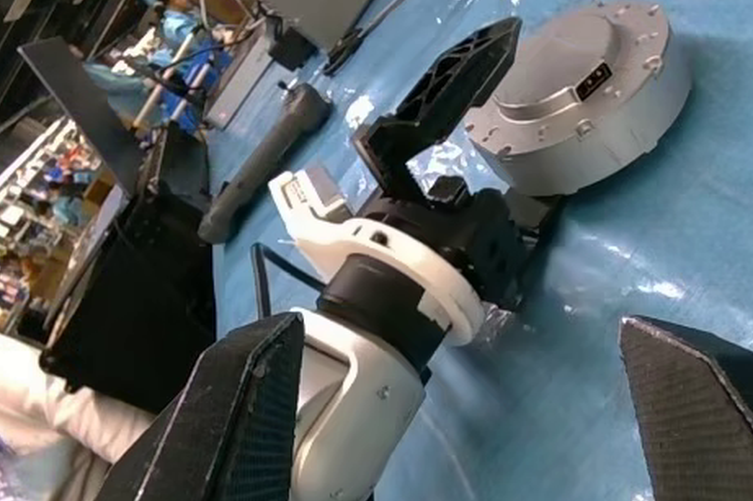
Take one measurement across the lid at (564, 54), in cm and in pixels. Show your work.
True size ≈ 5.5 cm
Edges: (512, 117), (598, 15)
Size in pixels = √((598 - 512)² + (117 - 15)²) = 133 px
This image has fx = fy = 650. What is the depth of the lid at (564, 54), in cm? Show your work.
Depth = focal length · true size / size in pixels = 650 · 5.5 / 133 = 26.9 cm
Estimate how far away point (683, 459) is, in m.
0.09
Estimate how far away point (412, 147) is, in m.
0.23
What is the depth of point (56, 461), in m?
1.02
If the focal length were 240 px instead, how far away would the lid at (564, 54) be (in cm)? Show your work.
Depth = focal length · true size / size in pixels = 240 · 5.5 / 133 = 9.9 cm
